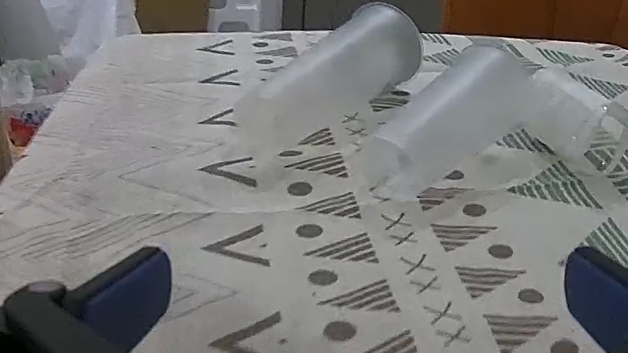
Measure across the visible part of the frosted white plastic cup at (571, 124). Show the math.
Actual span ≈ 5.8 cm
Edge pixels: (555, 152), (591, 92)
Span in the image = √((591 − 555)² + (152 − 92)²) = 70 px
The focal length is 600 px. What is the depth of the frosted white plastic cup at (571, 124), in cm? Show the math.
Depth = focal length × actual span ÷ span in the image = 600 × 5.8 ÷ 70 = 49.7 cm
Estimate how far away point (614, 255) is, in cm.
39.5
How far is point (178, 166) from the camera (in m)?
0.44
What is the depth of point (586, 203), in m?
0.45
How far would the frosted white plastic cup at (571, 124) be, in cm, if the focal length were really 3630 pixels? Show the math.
Depth = focal length × actual span ÷ span in the image = 3630 × 5.8 ÷ 70 = 300.8 cm
